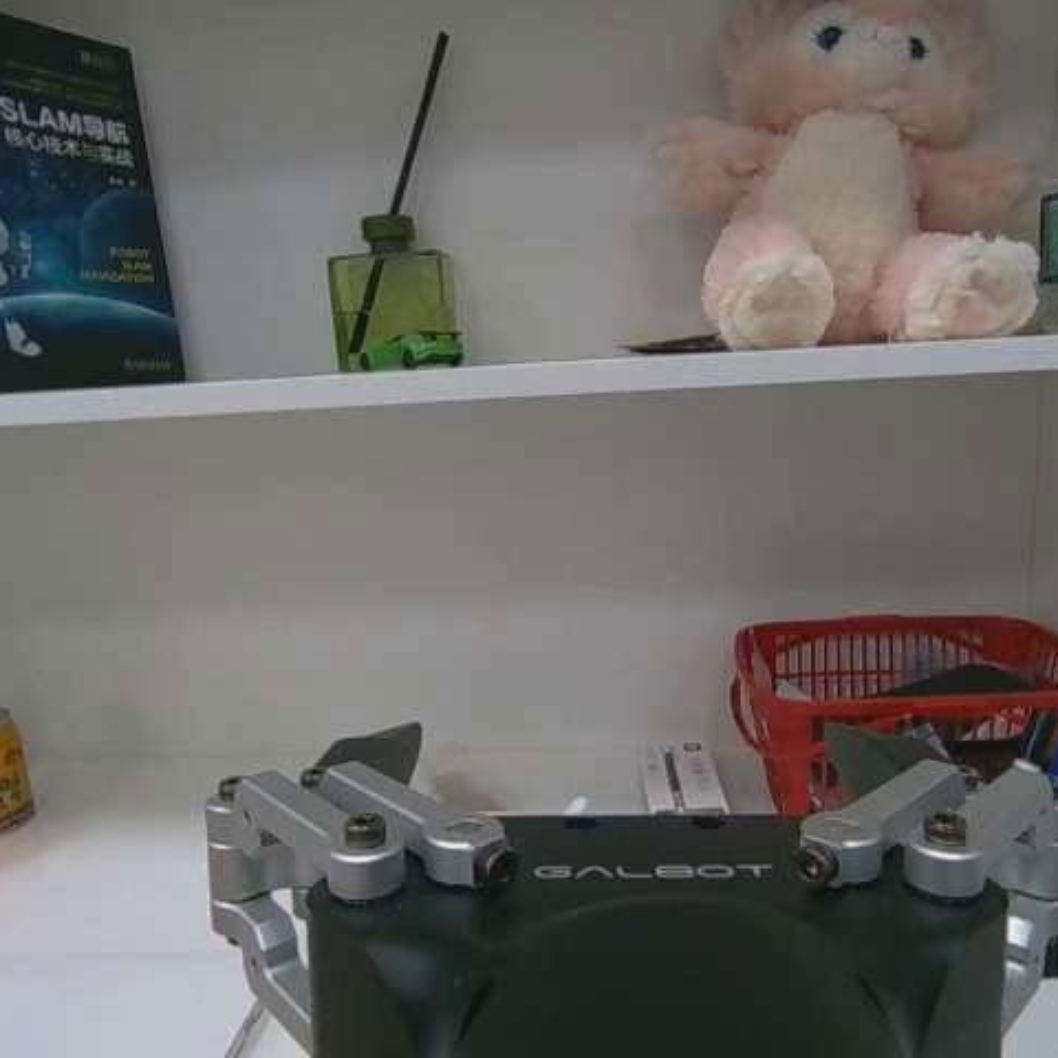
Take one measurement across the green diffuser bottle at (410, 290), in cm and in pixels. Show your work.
Actual size ≈ 8.8 cm
Edges: (334, 300), (452, 285)
Size in the image = √((452 - 334)² + (300 - 285)²) = 119 px
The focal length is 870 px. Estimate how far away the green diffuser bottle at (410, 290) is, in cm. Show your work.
Distance from the camera = focal length · actual size / size in the image = 870 · 8.8 / 119 = 64.3 cm
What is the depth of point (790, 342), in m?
0.490
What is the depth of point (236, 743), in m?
0.764
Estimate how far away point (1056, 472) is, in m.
0.646
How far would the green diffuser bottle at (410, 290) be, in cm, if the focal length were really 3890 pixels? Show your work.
Distance from the camera = focal length · actual size / size in the image = 3890 · 8.8 / 119 = 287.7 cm
